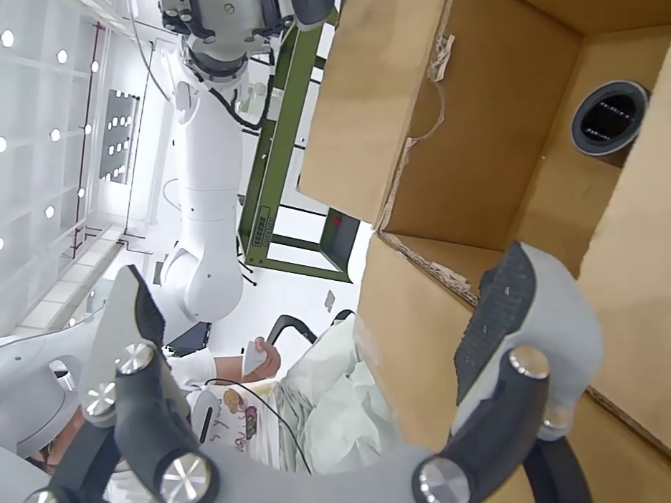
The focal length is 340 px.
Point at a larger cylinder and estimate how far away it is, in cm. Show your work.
Position in the image: (609, 119)
Edges: (593, 156), (622, 79)
Span in pixels = √((622 - 593)² + (156 - 79)²) = 82 px
Physical span ≈ 5.2 cm
Distance = focal length × physical span / span in pixels = 340 × 5.2 / 82 = 21.6 cm
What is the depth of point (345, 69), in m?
0.340
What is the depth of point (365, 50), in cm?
31.5
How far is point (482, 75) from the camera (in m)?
0.288
